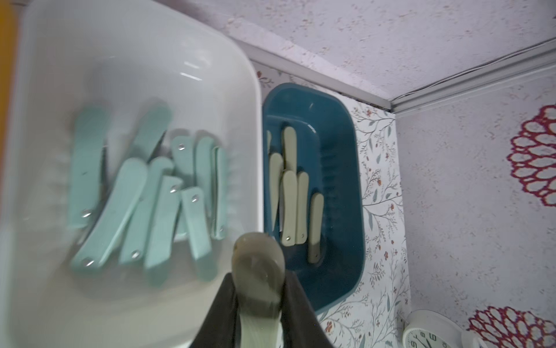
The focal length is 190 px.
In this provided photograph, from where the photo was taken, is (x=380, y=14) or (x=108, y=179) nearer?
(x=108, y=179)

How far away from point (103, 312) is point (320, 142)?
31.2cm

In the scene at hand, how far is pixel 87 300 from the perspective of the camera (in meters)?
0.153

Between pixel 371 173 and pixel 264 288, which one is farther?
pixel 371 173

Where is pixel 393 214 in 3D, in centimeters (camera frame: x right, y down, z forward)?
(27.8, 8.4, 41.9)

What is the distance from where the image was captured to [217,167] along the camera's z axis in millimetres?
207

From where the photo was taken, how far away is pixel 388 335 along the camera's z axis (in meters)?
0.377

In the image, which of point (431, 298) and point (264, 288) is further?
point (431, 298)

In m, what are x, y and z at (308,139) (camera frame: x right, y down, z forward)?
(0.069, -0.051, 0.312)

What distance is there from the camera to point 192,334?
15.4cm

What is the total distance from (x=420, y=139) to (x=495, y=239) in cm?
25.3

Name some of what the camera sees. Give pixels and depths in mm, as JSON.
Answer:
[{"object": "alarm clock", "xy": [428, 333], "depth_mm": 384}]

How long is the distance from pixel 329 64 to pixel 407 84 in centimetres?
22.7

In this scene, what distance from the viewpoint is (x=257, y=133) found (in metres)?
0.201

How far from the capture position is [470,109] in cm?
44.5

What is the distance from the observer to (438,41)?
1.043 feet

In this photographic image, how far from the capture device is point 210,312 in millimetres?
70

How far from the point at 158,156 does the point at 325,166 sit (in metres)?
0.238
